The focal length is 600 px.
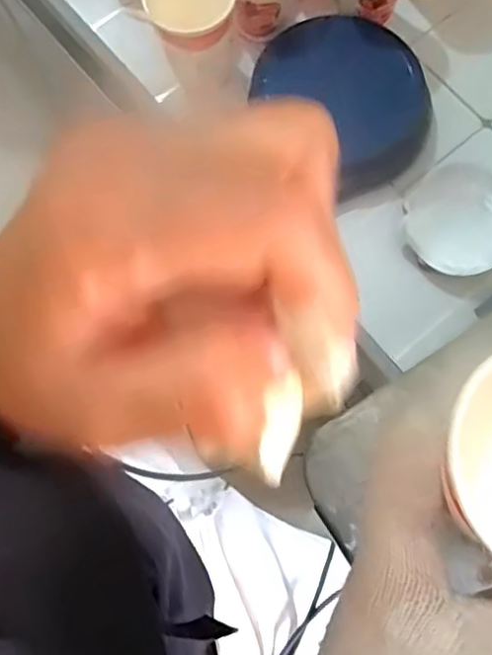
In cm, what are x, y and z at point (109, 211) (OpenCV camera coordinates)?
(-2.8, -2.4, 12.5)

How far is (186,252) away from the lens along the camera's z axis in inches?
4.91

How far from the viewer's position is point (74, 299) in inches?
5.23

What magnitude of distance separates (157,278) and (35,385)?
4.4cm

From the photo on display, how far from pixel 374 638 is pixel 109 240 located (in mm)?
154

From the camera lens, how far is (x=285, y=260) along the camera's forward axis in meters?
0.121

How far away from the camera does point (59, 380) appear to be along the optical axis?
0.469ft

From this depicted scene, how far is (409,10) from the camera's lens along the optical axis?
1.682 ft

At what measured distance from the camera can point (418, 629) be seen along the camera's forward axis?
0.619ft

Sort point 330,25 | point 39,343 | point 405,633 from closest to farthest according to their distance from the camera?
point 39,343
point 405,633
point 330,25

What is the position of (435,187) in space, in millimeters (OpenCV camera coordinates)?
(146, -108, 459)

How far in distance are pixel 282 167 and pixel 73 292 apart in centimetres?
5.2

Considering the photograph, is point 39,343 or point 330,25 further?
point 330,25

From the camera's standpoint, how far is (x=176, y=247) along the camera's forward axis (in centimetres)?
12.4

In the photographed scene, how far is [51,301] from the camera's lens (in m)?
0.134

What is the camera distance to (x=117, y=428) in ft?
0.470

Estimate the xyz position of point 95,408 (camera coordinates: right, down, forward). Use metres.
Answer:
(-0.035, 0.019, 0.142)

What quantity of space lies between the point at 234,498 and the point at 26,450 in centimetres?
36.4

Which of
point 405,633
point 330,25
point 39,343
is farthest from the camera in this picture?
point 330,25

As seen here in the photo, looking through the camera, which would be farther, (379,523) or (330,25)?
(330,25)

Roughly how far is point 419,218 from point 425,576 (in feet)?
1.035

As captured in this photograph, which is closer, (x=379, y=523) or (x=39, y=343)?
(x=39, y=343)
